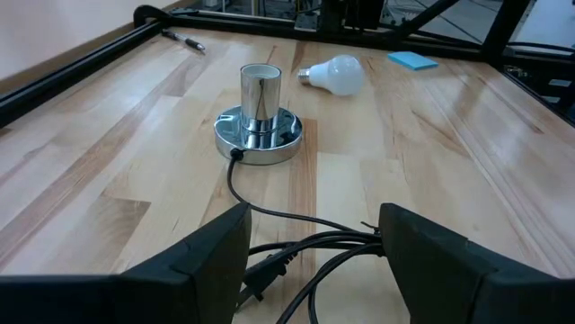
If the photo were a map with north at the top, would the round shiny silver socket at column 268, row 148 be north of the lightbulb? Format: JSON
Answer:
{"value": "no"}
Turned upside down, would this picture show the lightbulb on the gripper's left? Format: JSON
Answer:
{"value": "yes"}
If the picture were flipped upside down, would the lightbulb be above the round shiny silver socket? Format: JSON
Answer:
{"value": "no"}
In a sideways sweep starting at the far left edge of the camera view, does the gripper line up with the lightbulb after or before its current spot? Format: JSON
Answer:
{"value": "after"}
